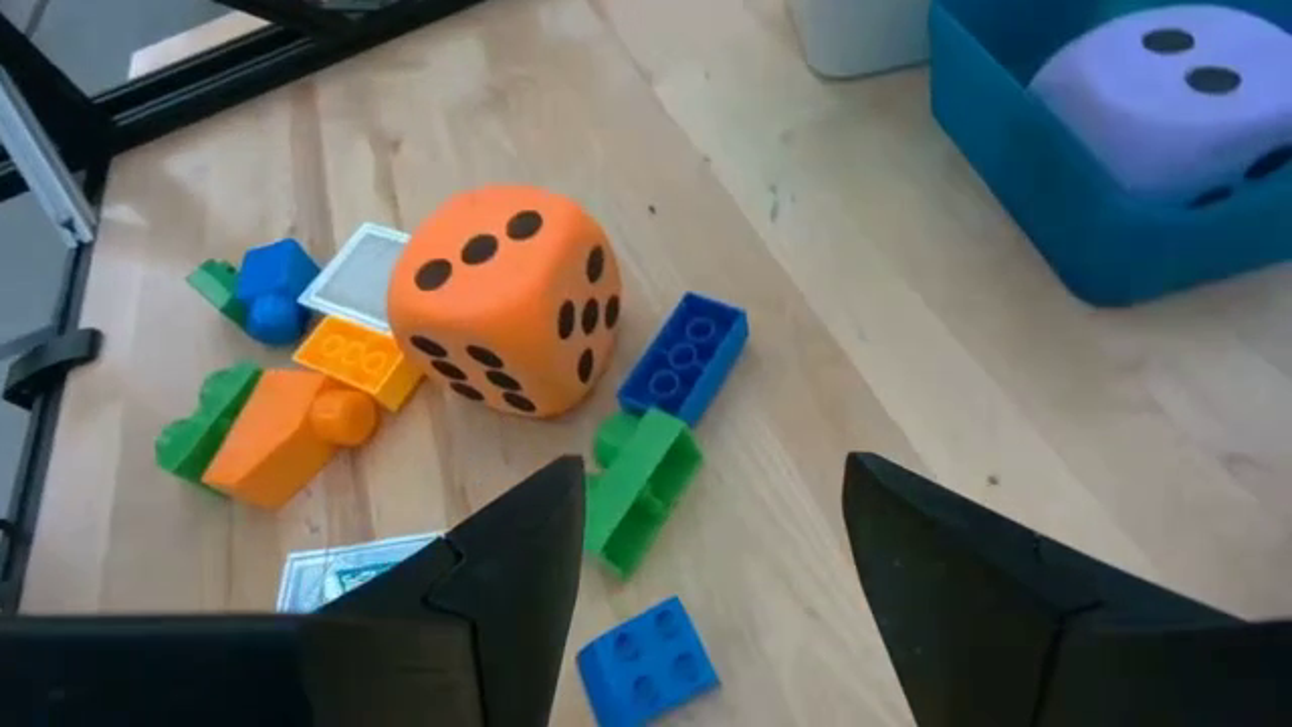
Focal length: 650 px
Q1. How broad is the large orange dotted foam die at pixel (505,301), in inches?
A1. 4.0 inches

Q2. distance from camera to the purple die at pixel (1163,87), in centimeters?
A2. 24.0 centimeters

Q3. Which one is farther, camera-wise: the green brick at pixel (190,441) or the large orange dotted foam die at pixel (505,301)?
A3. The green brick

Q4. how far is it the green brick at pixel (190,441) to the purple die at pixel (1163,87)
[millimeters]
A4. 443 millimeters

